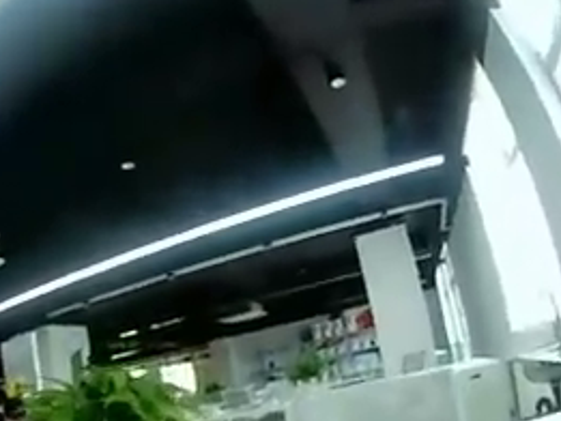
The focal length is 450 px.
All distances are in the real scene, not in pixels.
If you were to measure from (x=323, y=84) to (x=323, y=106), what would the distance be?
0.764 feet

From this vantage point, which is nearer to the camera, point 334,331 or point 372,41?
point 372,41

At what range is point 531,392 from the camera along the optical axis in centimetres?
214.4

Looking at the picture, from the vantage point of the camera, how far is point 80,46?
2.216 metres

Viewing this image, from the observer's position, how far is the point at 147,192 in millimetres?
3622

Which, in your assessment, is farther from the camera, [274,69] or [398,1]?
[274,69]

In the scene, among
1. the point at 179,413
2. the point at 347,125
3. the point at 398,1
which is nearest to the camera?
the point at 179,413

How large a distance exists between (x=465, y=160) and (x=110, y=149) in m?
3.216

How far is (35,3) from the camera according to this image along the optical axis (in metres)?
1.855

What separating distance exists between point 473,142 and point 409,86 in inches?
36.35

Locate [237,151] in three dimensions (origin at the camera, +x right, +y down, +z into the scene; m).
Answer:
(-0.316, -0.458, 3.489)

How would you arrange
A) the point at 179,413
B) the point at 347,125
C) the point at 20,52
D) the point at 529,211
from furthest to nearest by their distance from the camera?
the point at 347,125 > the point at 529,211 > the point at 20,52 > the point at 179,413

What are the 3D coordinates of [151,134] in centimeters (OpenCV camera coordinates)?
(-86.1, -55.1, 304.9)

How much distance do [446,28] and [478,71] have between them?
54.4 cm

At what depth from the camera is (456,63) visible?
120.43 inches

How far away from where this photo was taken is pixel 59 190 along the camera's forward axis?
10.670ft

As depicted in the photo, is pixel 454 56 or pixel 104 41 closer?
pixel 104 41

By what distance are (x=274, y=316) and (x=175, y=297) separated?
3.970ft

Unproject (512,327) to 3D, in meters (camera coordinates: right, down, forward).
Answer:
(2.015, 0.864, 3.460)

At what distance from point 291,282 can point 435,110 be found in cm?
278.2

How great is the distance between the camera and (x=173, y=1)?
2158mm

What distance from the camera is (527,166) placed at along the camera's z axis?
2.486m

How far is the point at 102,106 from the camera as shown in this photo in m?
2.666
